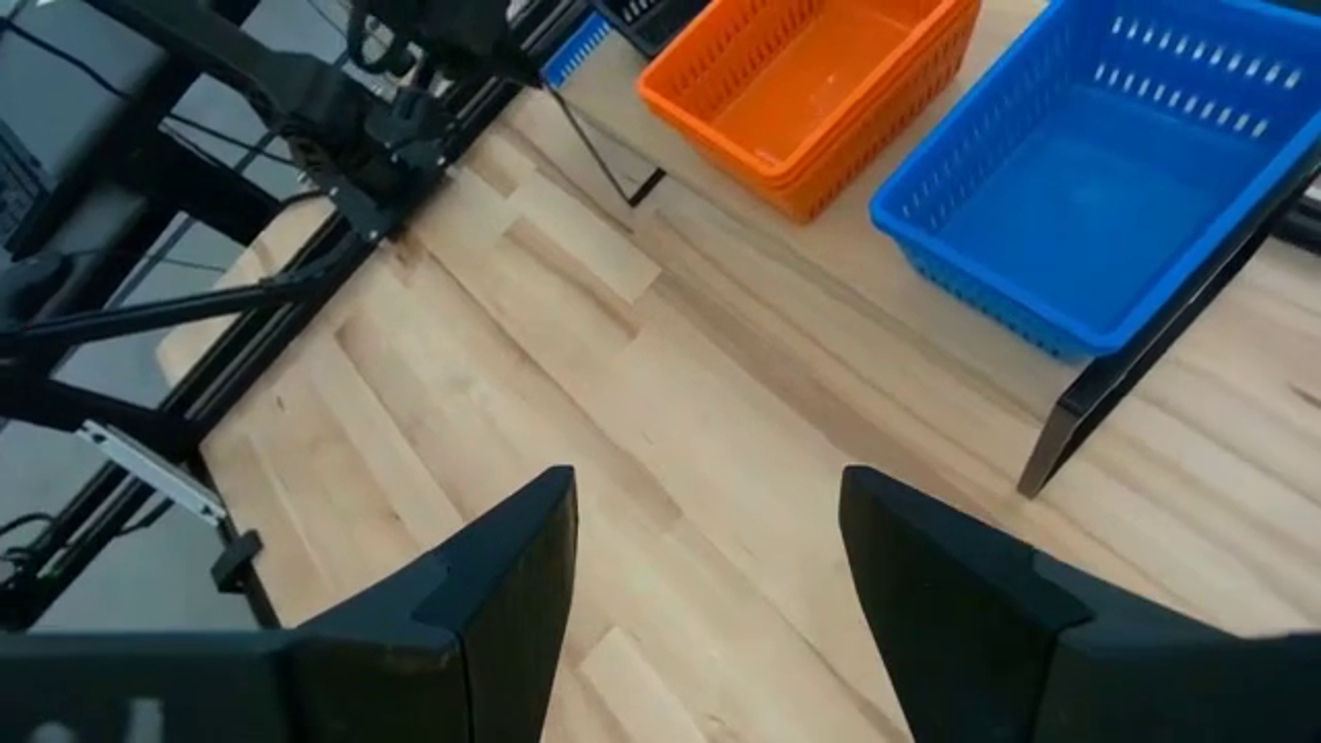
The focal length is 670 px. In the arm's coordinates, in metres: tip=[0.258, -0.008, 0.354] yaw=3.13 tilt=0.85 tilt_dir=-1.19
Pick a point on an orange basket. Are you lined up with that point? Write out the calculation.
Orange basket: at (791, 81)
Where the gripper would land if it went straight down: (909, 620)
Offset right in the image ~ -0.010 m
Offset up in the image ~ 0.294 m
Image right, in the arm's axes = (cos(yaw), sin(yaw)) = (cos(3.13), sin(3.13)) = (-1.000, 0.012)
Image up, in the arm's axes = (-sin(yaw), cos(yaw)) = (-0.012, -1.000)
Move = offset right * image right + offset up * image up = -0.010 * (-1.000, 0.012) + 0.294 * (-0.012, -1.000) = (0.006, -0.294) m
Target = tip + move = (0.258, -0.008) + (0.006, -0.294) = (0.264, -0.302) m
Length of the move = sqrt(0.006**2 + (-0.294)**2) = 0.294 m
Lined up (within 0.02 m)? 0.294 >= 0.02, so no
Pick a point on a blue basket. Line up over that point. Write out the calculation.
Blue basket: at (1136, 124)
Where the gripper would land if it went straight down: (909, 620)
Offset right in the image ~ 0.148 m
Offset up in the image ~ 0.213 m
Image right, in the arm's axes = (cos(yaw), sin(yaw)) = (cos(3.13), sin(3.13)) = (-1.000, 0.012)
Image up, in the arm's axes = (-sin(yaw), cos(yaw)) = (-0.012, -1.000)
Move = offset right * image right + offset up * image up = 0.148 * (-1.000, 0.012) + 0.213 * (-0.012, -1.000) = (-0.151, -0.211) m
Target = tip + move = (0.258, -0.008) + (-0.151, -0.211) = (0.107, -0.219) m
Length of the move = sqrt((-0.151)**2 + (-0.211)**2) = 0.259 m
Lined up before the move (within 0.02 m)? 0.259 >= 0.02, so no
